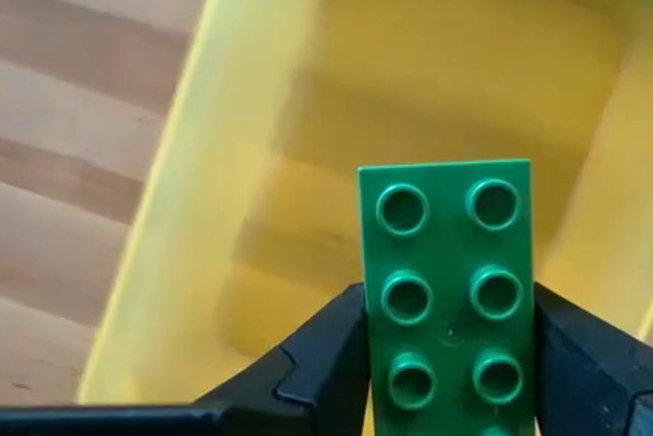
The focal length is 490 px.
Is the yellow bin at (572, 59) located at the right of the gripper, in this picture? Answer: Yes
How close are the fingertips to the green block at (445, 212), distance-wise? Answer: 29 mm
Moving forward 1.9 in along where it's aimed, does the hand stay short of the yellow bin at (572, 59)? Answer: Yes
